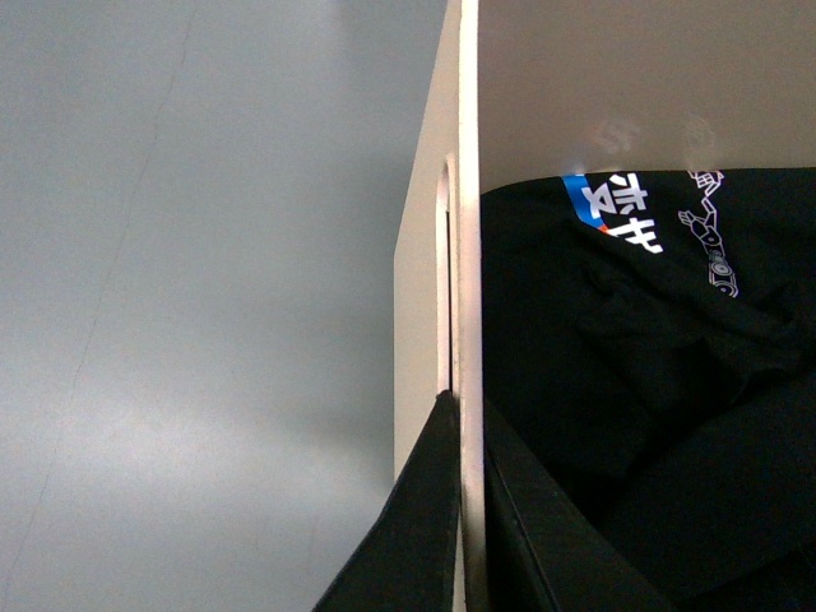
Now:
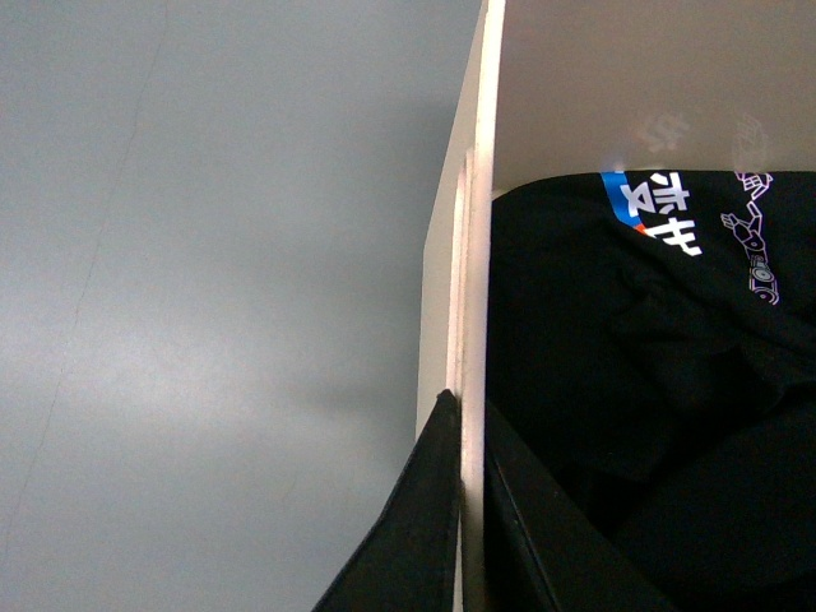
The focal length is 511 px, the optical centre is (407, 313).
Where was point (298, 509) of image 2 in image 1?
[252, 543]
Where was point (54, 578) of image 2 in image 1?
out of view
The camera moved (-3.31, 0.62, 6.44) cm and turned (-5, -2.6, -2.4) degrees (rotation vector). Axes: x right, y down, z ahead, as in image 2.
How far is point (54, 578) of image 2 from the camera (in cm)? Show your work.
Match in image 1: out of view, so can't triangulate
Estimated depth ≈ 30.9 cm
